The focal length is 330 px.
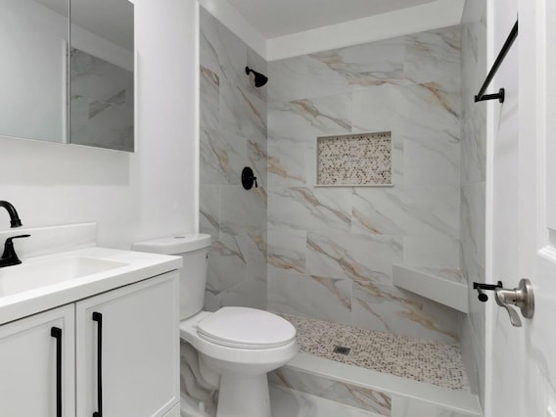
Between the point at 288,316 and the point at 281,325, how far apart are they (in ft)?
4.14

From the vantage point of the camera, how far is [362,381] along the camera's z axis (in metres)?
1.79

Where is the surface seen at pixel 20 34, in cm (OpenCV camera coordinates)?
(-88, -59, 111)

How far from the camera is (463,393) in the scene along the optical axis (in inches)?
68.1

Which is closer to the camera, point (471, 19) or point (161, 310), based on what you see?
point (161, 310)

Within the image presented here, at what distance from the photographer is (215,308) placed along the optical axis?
84.1 inches

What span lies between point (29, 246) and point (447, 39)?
2.67 m

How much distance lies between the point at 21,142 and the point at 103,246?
0.52 metres

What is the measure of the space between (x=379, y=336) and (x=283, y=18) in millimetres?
2481

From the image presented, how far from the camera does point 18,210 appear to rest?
3.70 feet

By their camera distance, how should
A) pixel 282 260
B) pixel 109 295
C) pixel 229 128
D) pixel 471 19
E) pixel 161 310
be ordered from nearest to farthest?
pixel 109 295
pixel 161 310
pixel 471 19
pixel 229 128
pixel 282 260

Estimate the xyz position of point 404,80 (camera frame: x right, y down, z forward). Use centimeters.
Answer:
(91, -92, 245)

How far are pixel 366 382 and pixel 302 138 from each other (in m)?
1.82

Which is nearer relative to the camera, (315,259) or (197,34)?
(197,34)

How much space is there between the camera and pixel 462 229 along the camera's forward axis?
2.19m

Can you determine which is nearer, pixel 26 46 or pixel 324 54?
pixel 26 46

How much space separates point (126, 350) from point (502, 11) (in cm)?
161

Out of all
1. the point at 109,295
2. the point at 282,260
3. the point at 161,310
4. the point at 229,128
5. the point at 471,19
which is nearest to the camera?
the point at 109,295

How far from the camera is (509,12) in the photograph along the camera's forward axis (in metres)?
1.05

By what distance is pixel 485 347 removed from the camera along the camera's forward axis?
136cm

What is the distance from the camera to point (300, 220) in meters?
2.81

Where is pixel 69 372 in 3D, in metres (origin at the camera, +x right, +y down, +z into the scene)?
(-0.50, 0.39, 0.79)

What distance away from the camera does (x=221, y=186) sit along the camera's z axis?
2.25m
